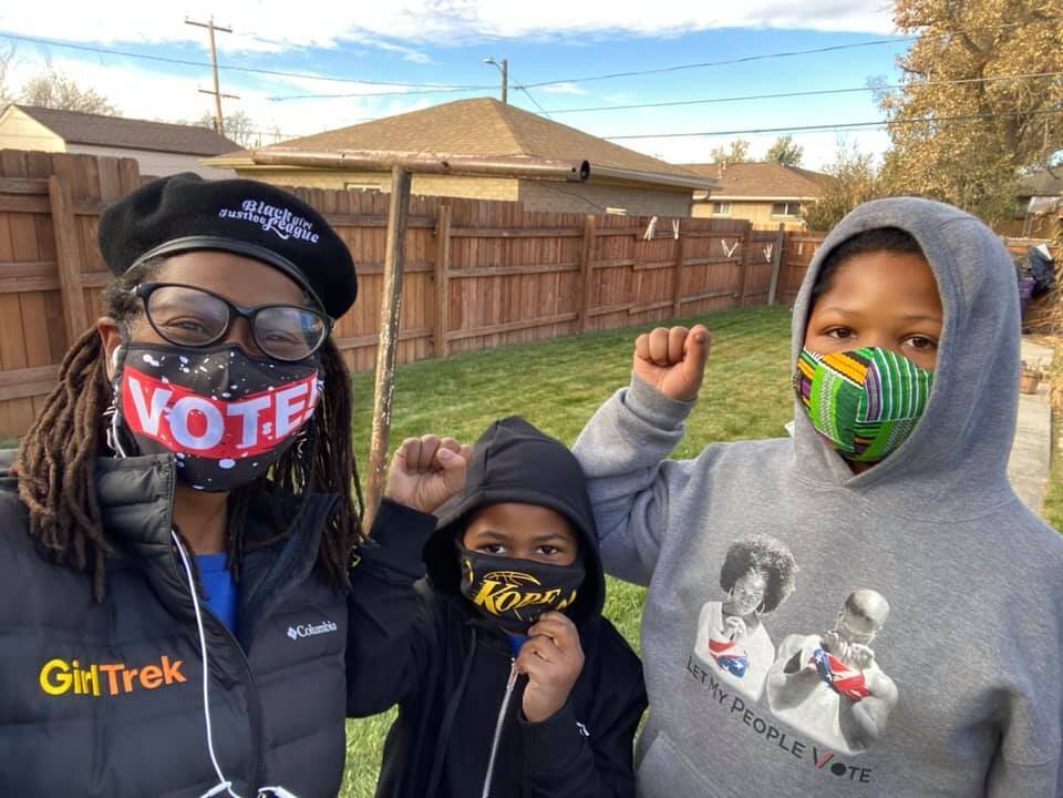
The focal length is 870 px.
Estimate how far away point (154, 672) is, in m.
0.626
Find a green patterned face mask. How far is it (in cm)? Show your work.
Position in the image: (863, 399)
Opposite edges: (794, 382), (921, 412)
Size in the image = √((921 - 794)² + (412 - 382)²) = 130 px
Real size ≈ 10.4 cm
Depth = focal length · real size / size in the image = 870 · 10.4 / 130 = 69.6 cm
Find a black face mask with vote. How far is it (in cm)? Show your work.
Position in the image: (210, 409)
Opposite edges: (115, 402), (312, 413)
Size in the image = √((312 - 115)² + (413 - 402)²) = 197 px
Real size ≈ 15.5 cm
Depth = focal length · real size / size in the image = 870 · 15.5 / 197 = 68.5 cm
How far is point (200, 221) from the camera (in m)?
0.666
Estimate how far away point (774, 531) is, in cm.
74.2
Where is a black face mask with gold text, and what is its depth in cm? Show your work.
Position in the image: (517, 587)
Opposite edges: (462, 582), (576, 592)
Size in the image = √((576 - 462)² + (592 - 582)²) = 114 px
Real size ≈ 11.2 cm
Depth = focal length · real size / size in the image = 870 · 11.2 / 114 = 85.5 cm
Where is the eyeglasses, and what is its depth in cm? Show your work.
Position in the image: (219, 314)
Opposite edges: (133, 292), (328, 336)
Size in the image = √((328 - 133)² + (336 - 292)²) = 200 px
Real size ≈ 15.5 cm
Depth = focal length · real size / size in the image = 870 · 15.5 / 200 = 67.4 cm
